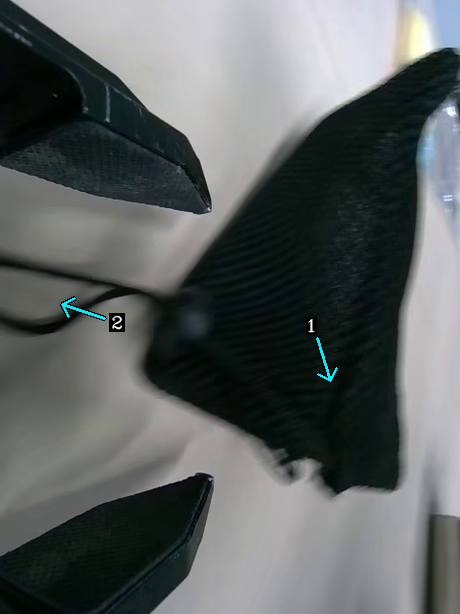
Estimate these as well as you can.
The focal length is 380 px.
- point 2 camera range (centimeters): 9
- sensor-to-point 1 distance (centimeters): 10
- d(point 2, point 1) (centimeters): 7
